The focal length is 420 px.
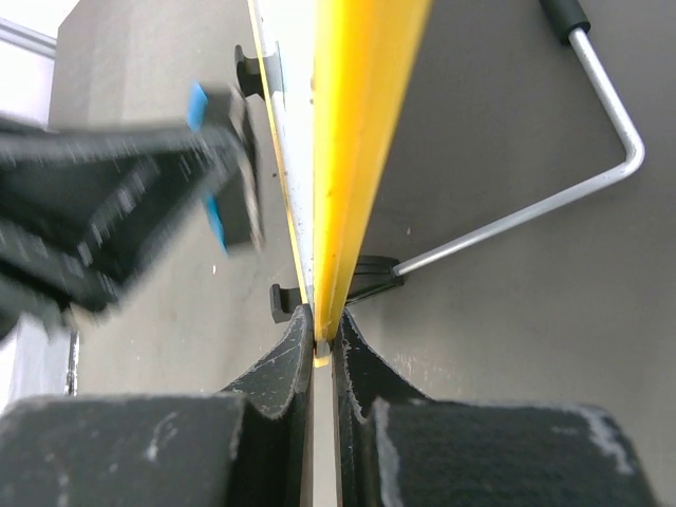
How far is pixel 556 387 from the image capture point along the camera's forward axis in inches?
5.79

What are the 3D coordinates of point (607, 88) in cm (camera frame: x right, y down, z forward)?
(9.4, -5.8, 14.2)

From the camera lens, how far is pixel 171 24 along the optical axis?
0.392 meters

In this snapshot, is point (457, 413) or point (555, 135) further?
point (555, 135)

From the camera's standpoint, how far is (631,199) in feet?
0.447

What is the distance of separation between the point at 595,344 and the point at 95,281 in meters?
0.180

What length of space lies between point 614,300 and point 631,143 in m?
0.053

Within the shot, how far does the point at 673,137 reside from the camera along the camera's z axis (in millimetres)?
130

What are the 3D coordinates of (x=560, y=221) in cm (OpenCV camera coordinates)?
(8.1, -1.3, 15.0)

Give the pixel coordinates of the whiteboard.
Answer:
(357, 137)

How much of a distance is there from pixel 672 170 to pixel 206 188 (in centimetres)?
16.4

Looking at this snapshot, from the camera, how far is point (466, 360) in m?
0.170

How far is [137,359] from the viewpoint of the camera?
38.2 cm

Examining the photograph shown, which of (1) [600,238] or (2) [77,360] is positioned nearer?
(1) [600,238]

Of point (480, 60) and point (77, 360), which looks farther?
point (77, 360)

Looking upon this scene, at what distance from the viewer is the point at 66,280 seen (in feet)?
0.485

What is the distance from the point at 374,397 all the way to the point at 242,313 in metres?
0.214

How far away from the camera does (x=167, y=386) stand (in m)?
0.340
